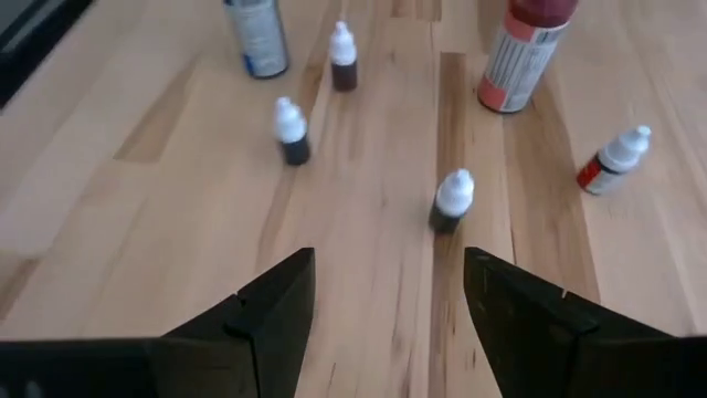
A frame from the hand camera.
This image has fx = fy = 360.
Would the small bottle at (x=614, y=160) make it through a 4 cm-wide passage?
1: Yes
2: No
1: Yes
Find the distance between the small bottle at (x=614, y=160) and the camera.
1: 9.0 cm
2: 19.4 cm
2: 19.4 cm
